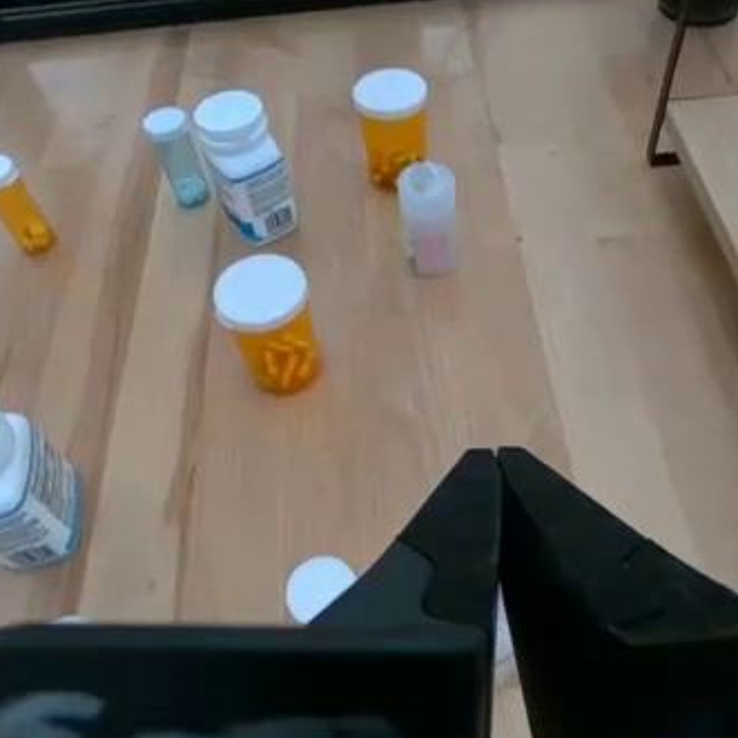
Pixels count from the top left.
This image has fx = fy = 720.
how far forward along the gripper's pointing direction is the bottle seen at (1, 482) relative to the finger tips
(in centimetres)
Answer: About 16.1 cm along the axis.
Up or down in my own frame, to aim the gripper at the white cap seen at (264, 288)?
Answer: In the gripper's own frame, the vertical direction toward the white cap seen at (264, 288) is down.
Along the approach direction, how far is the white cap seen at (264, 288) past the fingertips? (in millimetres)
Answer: The white cap seen at (264, 288) is 240 mm ahead.
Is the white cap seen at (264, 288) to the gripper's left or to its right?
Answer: Left, no doubt.
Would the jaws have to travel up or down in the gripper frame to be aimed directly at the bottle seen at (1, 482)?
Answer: To aim directly at the bottle seen at (1, 482), the end effector must shift, in its own frame, down.
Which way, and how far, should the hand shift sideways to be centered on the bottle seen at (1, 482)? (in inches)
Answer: 7.3 in left.
